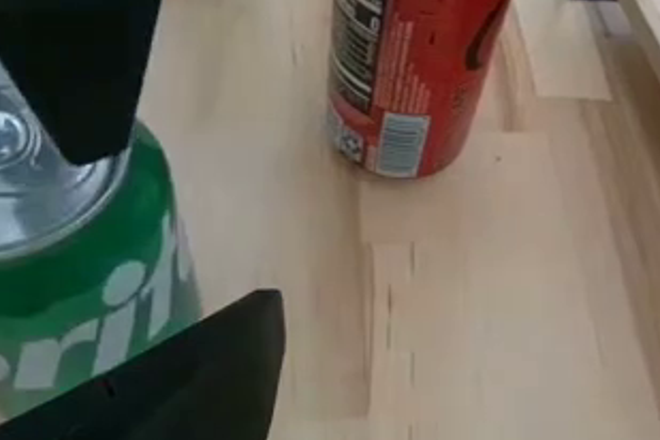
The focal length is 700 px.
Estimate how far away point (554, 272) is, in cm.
29.4
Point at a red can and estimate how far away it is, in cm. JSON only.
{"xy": [419, 9], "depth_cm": 22.8}
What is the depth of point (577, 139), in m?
0.343
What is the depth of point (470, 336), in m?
0.270
